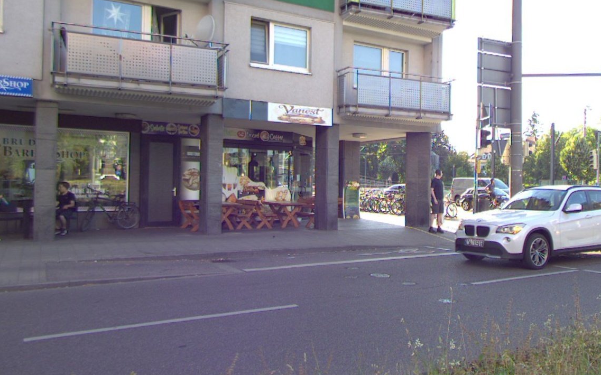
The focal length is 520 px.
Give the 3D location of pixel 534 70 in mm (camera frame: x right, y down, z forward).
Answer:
(9099, -4372, 19321)

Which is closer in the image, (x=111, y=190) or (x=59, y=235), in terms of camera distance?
(x=59, y=235)

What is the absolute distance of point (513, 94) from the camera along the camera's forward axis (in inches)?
743

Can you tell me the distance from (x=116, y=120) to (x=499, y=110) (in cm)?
1357

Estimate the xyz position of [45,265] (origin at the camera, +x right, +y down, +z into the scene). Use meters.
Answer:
(-4.21, 1.24, 9.25)

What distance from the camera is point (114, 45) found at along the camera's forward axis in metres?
12.1

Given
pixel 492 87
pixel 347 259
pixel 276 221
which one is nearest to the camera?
pixel 347 259

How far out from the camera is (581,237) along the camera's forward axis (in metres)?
9.89

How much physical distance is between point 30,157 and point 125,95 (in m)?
2.42

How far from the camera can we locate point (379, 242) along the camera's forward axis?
42.5 feet

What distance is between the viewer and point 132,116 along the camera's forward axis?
15834 millimetres

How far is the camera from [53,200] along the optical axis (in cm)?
1447

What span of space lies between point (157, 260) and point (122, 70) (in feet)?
14.9

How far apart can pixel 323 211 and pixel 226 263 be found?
5.95 metres

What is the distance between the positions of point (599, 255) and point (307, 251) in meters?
6.24

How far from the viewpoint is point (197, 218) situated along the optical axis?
566 inches

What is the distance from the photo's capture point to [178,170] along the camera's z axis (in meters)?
16.6

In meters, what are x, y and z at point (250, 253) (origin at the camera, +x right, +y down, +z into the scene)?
(-1.03, 1.35, 11.36)

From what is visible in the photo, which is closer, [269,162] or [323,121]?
[323,121]

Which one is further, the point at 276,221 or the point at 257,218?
the point at 276,221

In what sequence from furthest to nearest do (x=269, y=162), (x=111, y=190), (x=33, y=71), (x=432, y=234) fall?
1. (x=269, y=162)
2. (x=111, y=190)
3. (x=432, y=234)
4. (x=33, y=71)

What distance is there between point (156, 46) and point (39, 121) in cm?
305

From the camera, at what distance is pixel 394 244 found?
12.8 m
